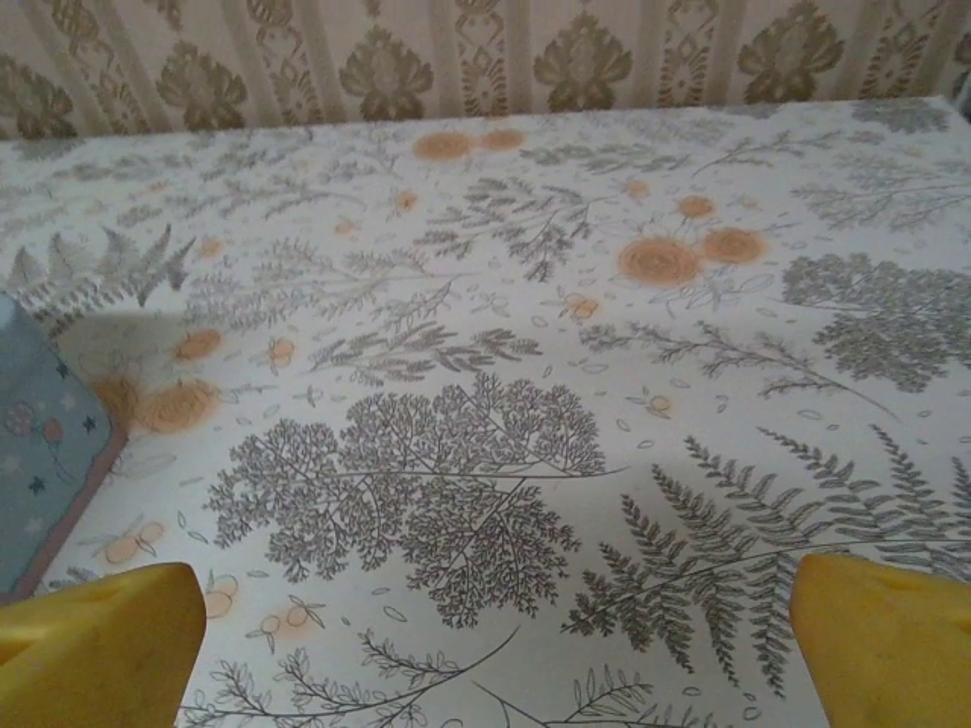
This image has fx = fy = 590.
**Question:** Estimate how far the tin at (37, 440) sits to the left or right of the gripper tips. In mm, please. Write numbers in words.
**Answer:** left by one hundred sixty-one millimetres

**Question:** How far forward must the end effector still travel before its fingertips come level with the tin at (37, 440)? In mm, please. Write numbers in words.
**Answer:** one hundred nine millimetres

